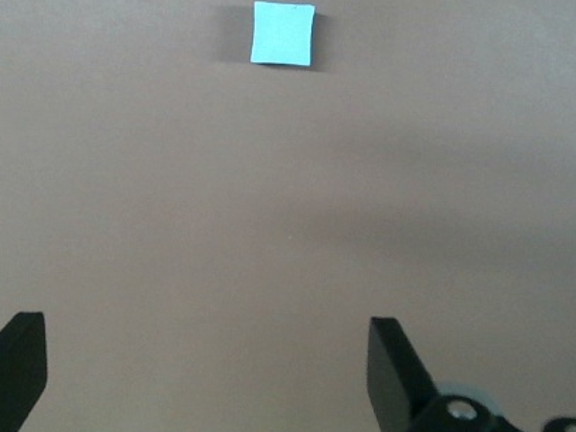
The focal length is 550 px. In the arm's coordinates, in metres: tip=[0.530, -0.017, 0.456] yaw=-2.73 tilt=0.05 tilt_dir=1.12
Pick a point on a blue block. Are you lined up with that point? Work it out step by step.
Blue block: pixel (285, 33)
Where the gripper would land: (248, 147)
Error right in the image ≈ 0.039 m
Error up in the image ≈ 0.120 m
Image right, in the arm's axes = (cos(yaw), sin(yaw)) = (cos(-2.73), sin(-2.73)) = (-0.916, -0.400)
Image up, in the arm's axes = (-sin(yaw), cos(yaw)) = (0.400, -0.916)
Move = error right · image right + error up · image up = 0.039 · (-0.916, -0.400) + 0.120 · (0.400, -0.916) = (0.012, -0.126) m
New position = tip + move = (0.530, -0.017) + (0.012, -0.126) = (0.542, -0.143) m
Length of the move = √(0.012² + (-0.126)²) = 0.127 m
Lined up (within 0.02 m)? 0.127 ≥ 0.02, so no
